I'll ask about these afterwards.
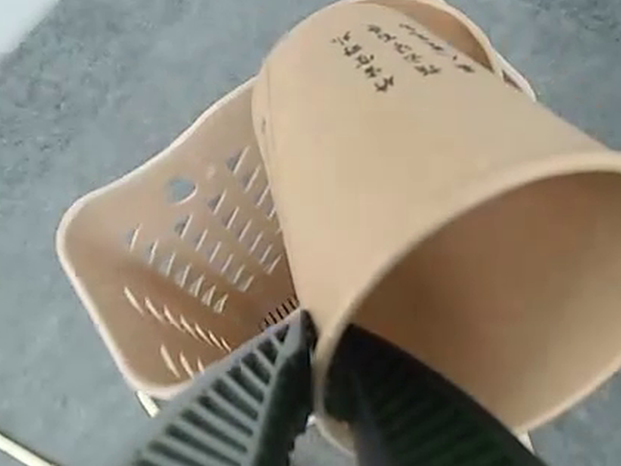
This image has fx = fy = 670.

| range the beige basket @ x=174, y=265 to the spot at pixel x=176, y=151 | 58 millimetres |
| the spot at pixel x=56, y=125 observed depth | 446 millimetres |
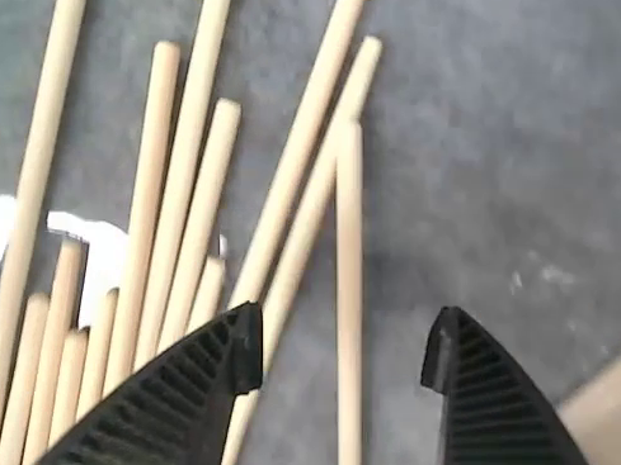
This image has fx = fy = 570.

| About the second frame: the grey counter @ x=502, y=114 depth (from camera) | 136 millimetres |
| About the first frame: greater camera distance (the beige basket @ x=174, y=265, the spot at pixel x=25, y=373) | The spot at pixel x=25, y=373 |
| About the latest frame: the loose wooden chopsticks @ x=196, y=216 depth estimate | 140 millimetres |
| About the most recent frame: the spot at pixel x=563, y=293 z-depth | 143 millimetres |
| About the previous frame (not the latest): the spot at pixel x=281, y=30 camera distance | 435 millimetres |
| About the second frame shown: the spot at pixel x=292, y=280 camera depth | 143 millimetres |
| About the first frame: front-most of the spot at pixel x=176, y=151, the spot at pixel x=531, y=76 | The spot at pixel x=176, y=151 |
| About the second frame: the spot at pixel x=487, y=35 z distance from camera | 133 millimetres |
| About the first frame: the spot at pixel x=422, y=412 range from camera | 101 millimetres |
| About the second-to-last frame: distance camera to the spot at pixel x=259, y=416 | 101 millimetres |
